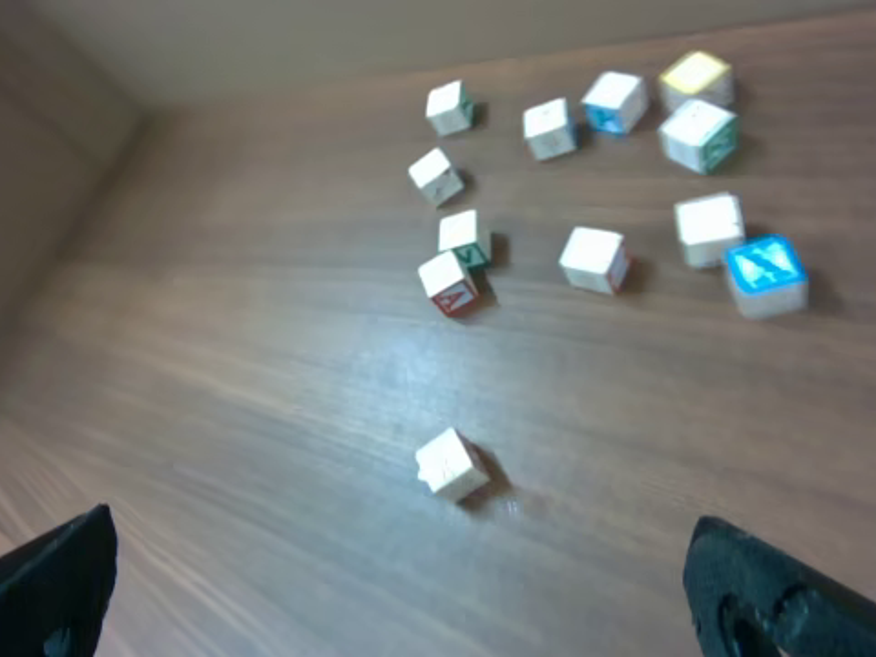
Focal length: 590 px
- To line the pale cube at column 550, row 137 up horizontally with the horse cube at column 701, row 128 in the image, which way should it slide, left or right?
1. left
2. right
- 2.
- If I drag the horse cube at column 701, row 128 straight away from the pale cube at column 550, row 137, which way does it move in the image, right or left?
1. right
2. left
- 1.
